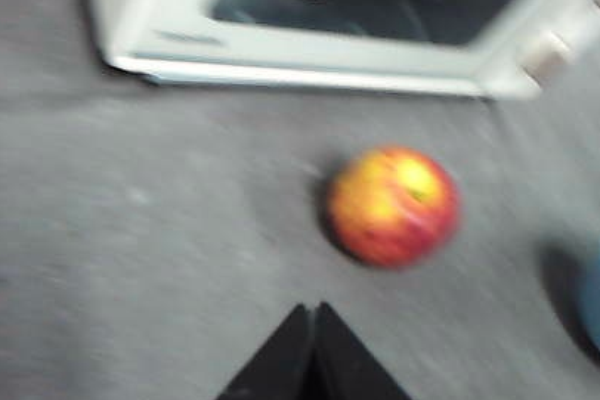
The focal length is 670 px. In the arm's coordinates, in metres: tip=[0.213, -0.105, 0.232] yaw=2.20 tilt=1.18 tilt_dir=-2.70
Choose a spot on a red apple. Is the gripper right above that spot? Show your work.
Red apple: at (392, 207)
Going straight down, the gripper lands: below the image
Error right in the image: about 0.118 m
Error up in the image: about 0.190 m
Image right, in the arm's axes = (cos(yaw), sin(yaw)) = (cos(2.20), sin(2.20)) = (-0.589, 0.808)
Image up, in the arm's axes = (-sin(yaw), cos(yaw)) = (-0.808, -0.589)
Move = error right * image right + error up * image up = 0.118 * (-0.589, 0.808) + 0.190 * (-0.808, -0.589) = (-0.223, -0.017) m
Target = tip + move = (0.213, -0.105) + (-0.223, -0.017) = (-0.010, -0.122) m
Length of the move = sqrt((-0.223)^2 + (-0.017)^2) = 0.224 m
Lined up (within 0.02 m)? 0.224 >= 0.02, so no
